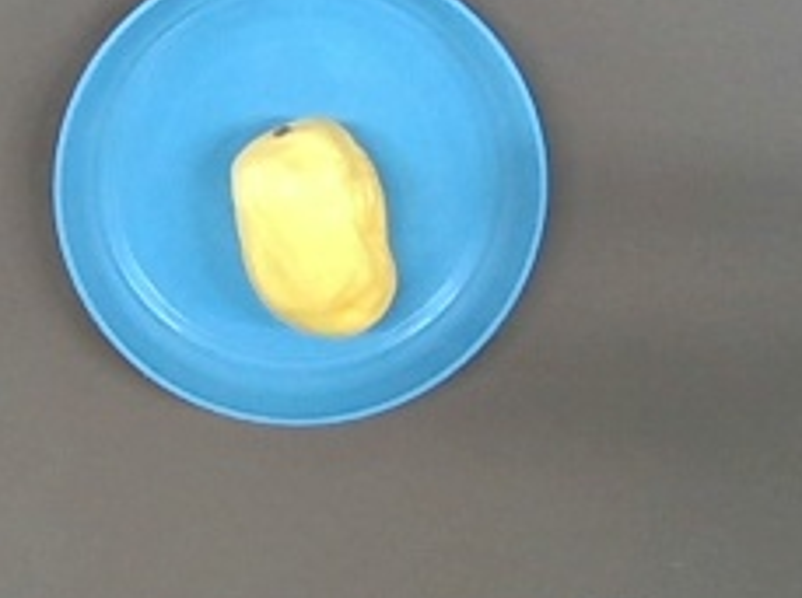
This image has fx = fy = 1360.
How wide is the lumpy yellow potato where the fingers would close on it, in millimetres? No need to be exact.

59 mm.

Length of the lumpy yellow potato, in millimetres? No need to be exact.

85 mm.

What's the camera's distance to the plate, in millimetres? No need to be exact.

545 mm.

